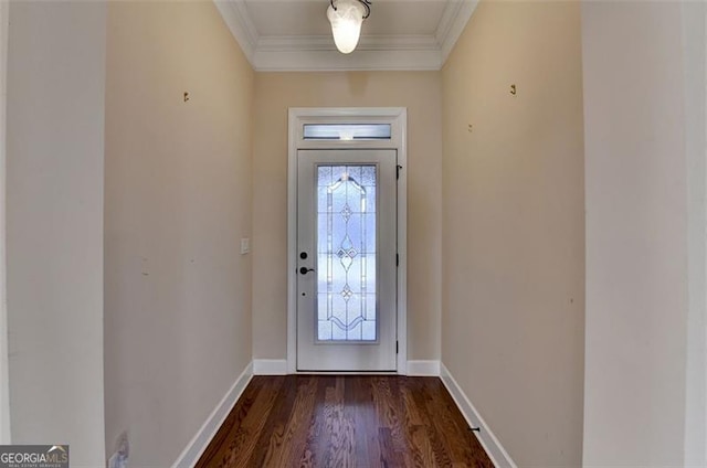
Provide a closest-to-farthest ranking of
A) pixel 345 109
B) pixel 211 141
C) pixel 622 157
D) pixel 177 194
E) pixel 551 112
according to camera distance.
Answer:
pixel 622 157 → pixel 551 112 → pixel 177 194 → pixel 211 141 → pixel 345 109

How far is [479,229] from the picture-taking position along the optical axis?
2049 millimetres

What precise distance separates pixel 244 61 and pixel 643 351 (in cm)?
289

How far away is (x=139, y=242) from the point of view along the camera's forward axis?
4.40 feet

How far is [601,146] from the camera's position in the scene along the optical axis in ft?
2.17

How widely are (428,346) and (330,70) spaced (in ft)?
8.21

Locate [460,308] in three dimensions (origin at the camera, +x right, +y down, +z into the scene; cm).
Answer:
(76, 53, 238)

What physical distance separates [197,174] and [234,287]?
3.04 feet

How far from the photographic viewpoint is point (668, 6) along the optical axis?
505 mm

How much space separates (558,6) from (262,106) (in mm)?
2245

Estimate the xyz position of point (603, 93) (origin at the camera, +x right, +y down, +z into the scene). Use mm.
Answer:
(487, -274, 649)

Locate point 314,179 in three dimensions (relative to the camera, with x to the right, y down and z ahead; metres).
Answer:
(-0.34, -0.47, 2.88)

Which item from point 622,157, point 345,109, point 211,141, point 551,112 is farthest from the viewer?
point 345,109

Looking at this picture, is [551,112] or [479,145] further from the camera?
[479,145]

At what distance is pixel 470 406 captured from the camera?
214 cm

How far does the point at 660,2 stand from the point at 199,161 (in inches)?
74.7

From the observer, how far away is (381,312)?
2883mm

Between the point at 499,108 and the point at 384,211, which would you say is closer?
the point at 499,108

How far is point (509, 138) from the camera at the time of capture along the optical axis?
65.9 inches

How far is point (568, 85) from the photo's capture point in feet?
4.00

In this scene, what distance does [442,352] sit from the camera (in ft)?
9.21

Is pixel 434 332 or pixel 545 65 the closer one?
pixel 545 65

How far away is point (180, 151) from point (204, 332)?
102cm
